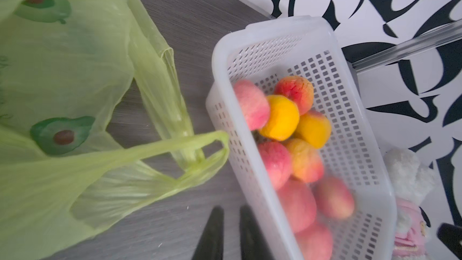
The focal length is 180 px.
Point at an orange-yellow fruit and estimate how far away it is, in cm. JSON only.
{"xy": [281, 125], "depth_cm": 25.2}
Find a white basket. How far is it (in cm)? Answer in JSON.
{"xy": [306, 38], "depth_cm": 31.8}
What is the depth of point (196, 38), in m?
0.27
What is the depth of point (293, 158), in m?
0.27
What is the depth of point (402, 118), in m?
0.57
